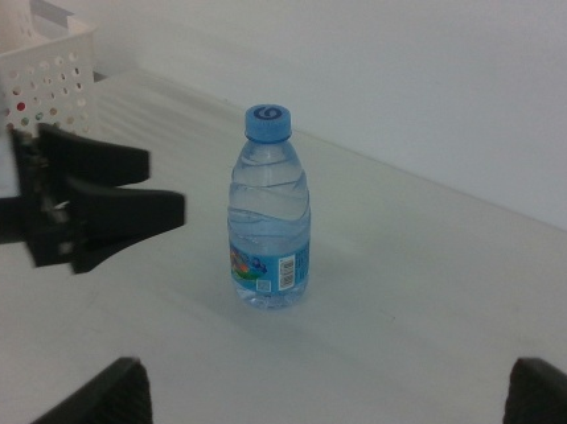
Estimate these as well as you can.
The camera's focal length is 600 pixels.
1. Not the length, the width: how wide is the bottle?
0.061 m
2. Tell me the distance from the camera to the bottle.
0.431 m
